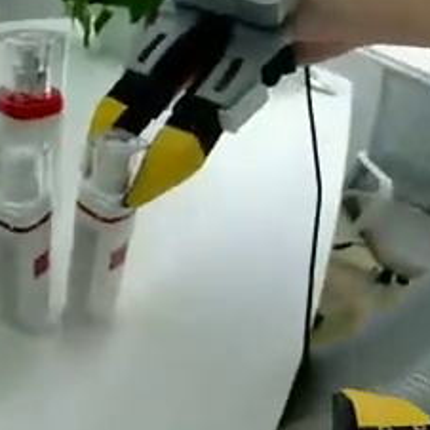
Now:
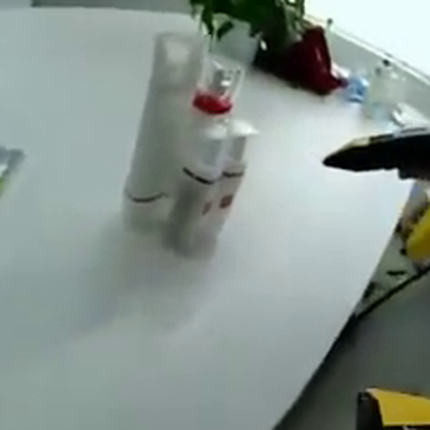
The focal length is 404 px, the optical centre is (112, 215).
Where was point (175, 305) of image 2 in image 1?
[18, 421]
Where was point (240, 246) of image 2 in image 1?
[120, 298]
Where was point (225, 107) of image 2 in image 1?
[46, 107]
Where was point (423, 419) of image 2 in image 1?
on the gripper
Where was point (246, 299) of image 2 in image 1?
[132, 386]
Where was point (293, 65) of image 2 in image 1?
hidden
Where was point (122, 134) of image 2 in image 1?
out of view
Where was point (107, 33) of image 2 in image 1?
out of view
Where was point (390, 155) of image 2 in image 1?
moved
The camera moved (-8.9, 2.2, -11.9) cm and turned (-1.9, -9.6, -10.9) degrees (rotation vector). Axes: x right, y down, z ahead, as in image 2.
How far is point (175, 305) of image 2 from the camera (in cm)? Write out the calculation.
Same point in image 1: (18, 421)
Lens distortion: too large to triangulate
Depth by eye ≈ 32.3 cm
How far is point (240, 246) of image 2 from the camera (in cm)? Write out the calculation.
Same point in image 1: (120, 298)
Lens distortion: too large to triangulate
Depth by eye ≈ 40.0 cm
